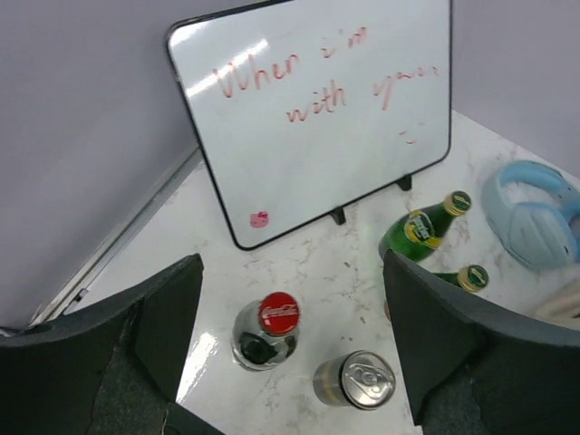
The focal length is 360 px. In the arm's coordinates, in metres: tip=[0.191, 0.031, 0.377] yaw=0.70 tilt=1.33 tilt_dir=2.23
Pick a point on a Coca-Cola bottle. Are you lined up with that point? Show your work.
Coca-Cola bottle: pixel (273, 313)
Going straight down, the gripper lands at: (269, 305)
Gap right in the image ≈ 0.003 m
Gap up in the image ≈ -0.005 m
Image right, in the arm's axes = (cos(yaw), sin(yaw)) = (cos(0.70), sin(0.70)) = (0.765, 0.644)
Image up, in the arm's axes = (-sin(yaw), cos(yaw)) = (-0.644, 0.765)
Move = gap right × image right + gap up × image up = 0.003 × (0.765, 0.644) + (-0.005) × (-0.644, 0.765) = (0.006, -0.002) m
New position = tip + move = (0.191, 0.031) + (0.006, -0.002) = (0.197, 0.029) m
Distance to move = √(0.006² + (-0.002)²) = 0.006 m
Lined up (within 0.02 m)? 0.006 < 0.02, so yes
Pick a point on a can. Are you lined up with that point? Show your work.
Can: pixel (357, 380)
Going straight down, the gripper lands at: (269, 305)
Gap right in the image ≈ 0.101 m
Gap up in the image ≈ -0.041 m
Image right, in the arm's axes = (cos(yaw), sin(yaw)) = (cos(0.70), sin(0.70)) = (0.765, 0.644)
Image up, in the arm's axes = (-sin(yaw), cos(yaw)) = (-0.644, 0.765)
Move = gap right × image right + gap up × image up = 0.101 × (0.765, 0.644) + (-0.041) × (-0.644, 0.765) = (0.104, 0.034) m
New position = tip + move = (0.191, 0.031) + (0.104, 0.034) = (0.295, 0.065) m
Distance to move = √(0.104² + 0.034²) = 0.109 m
Lined up (within 0.02 m)? 0.109 ≥ 0.02, so no
